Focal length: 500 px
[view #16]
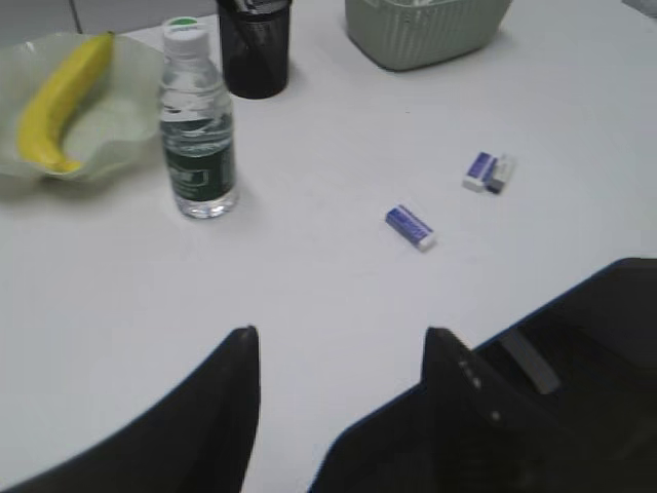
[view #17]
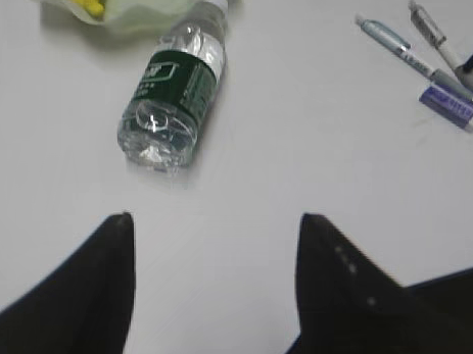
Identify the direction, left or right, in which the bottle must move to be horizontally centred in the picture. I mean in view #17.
right
